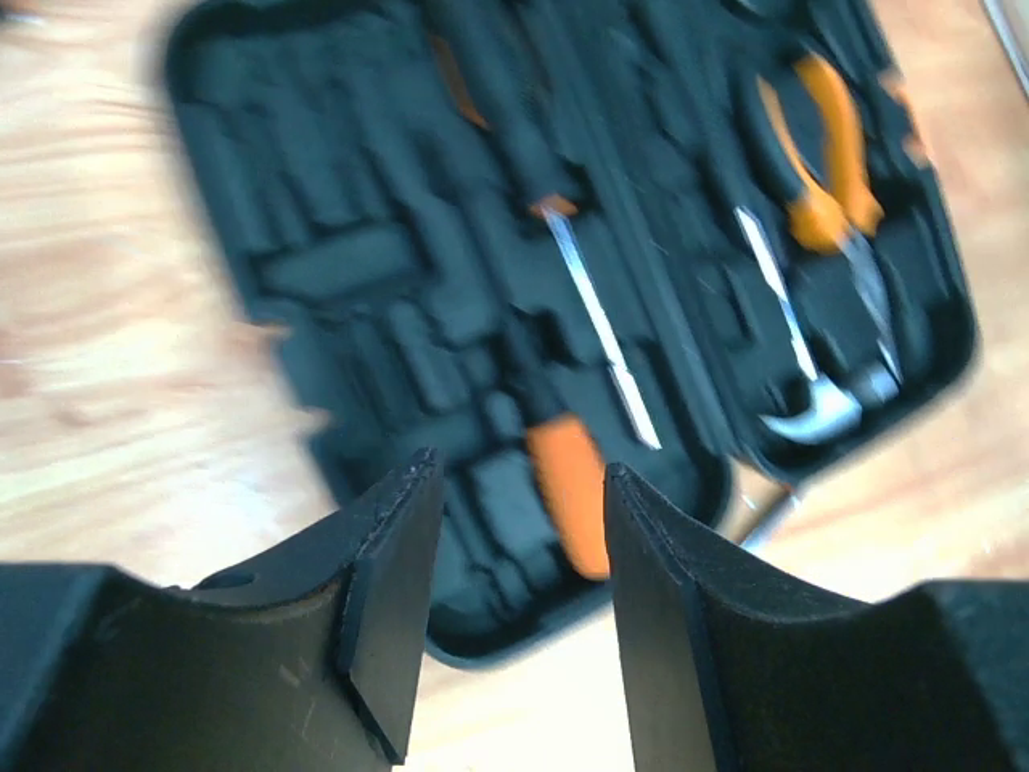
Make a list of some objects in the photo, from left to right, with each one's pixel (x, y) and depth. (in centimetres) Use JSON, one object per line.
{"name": "black tool case", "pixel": [351, 203], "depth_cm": 22.6}
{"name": "metal screwdriver", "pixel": [479, 63], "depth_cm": 22.9}
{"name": "metal rod", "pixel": [623, 378], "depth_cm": 25.4}
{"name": "orange handled pliers", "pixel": [838, 216], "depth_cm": 28.2}

